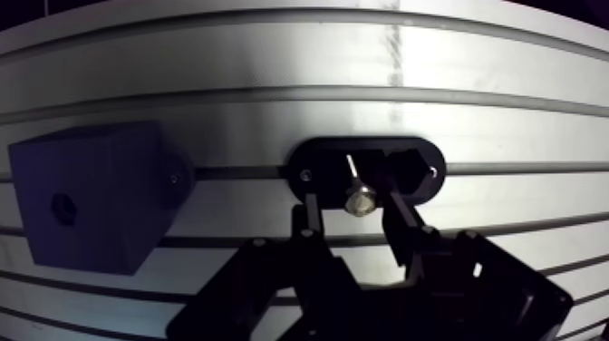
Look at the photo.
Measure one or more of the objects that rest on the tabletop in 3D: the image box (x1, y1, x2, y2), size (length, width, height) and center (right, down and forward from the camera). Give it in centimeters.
- purple plastic box: [9, 122, 192, 274], [9.2, 7.5, 7.1], [-11.9, 0.9, 18.5] cm

